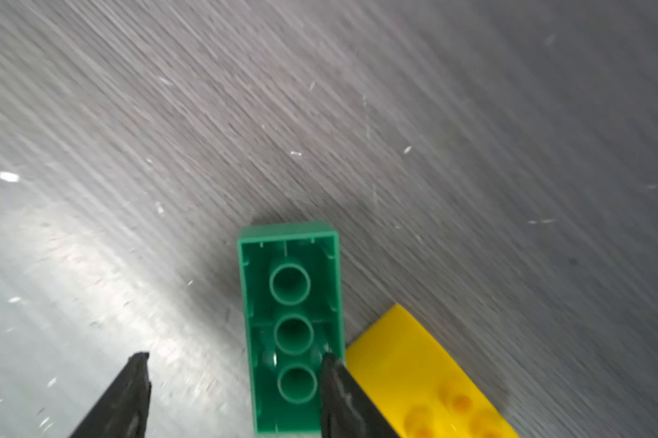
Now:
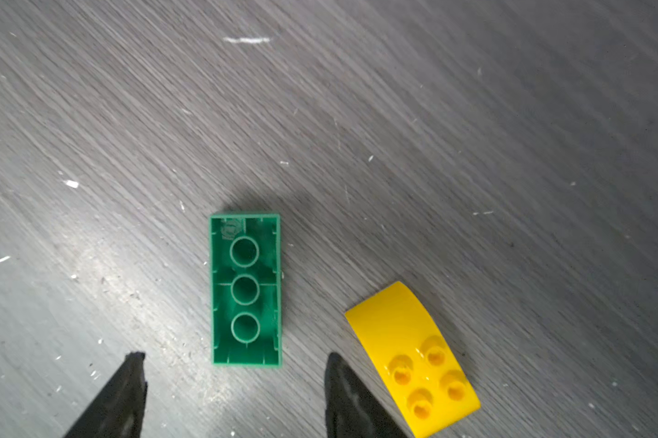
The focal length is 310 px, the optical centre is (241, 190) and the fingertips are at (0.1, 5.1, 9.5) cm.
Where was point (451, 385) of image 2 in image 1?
[485, 430]
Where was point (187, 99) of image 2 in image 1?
[166, 64]
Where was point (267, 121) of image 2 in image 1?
[274, 97]
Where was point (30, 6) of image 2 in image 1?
out of view
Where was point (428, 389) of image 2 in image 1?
out of view
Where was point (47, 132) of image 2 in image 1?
out of view
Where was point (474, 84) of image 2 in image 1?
[542, 56]
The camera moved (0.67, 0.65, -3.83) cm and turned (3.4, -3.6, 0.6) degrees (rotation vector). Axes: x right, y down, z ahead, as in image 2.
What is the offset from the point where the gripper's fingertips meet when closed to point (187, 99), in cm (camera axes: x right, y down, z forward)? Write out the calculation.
In image 1: (166, 64)
Lens distortion: small
Corrected for the turn = (166, 64) rotated by (-3.4, 3.6, -0.6) degrees = (187, 87)
Parallax in y = 87 − 99 = -12 px
Pixels from centre = 87 − 190 = -103 px
Depth = (focal length × move down − pixels from centre × move ahead) ÷ parallax = (310 × 0.65 − (-103) × (-3.83)) ÷ (-12) = (201.5 − 394.49) ÷ (-12) = -192.99 ÷ (-12) = 16.1 cm
Right of the camera ≈ -2.8 cm
Down from the camera ≈ -4.4 cm
Offset = (right, down, depth) − fingertips = (-2.8, -4.4, 16.1) − (0.1, 5.1, 9.5) = (-2.9, -9.5, 6.6) cm
If I closed now, would that point be between the fingertips? no
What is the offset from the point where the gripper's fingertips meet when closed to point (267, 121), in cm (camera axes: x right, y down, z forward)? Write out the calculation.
In image 1: (274, 97)
Lens distortion: small
Corrected for the turn = (274, 97) rotated by (-3.4, 3.6, -0.6) degrees = (292, 116)
Parallax in x = 292 − 267 = 25 px
Pixels from centre = 292 − 241 = 51 px
Depth = (focal length × move right − pixels from centre × move ahead) ÷ parallax = (310 × 0.67 − 51 × (-3.83)) ÷ 25 = (207.7 − (-195.33)) ÷ 25 = 403.03 ÷ 25 = 16.1 cm
Right of the camera ≈ 1.3 cm
Down from the camera ≈ -3.4 cm
Offset = (right, down, depth) − fingertips = (1.3, -3.4, 16.1) − (0.1, 5.1, 9.5) = (1.2, -8.5, 6.6) cm
If I closed now, would that point be between the fingertips? no
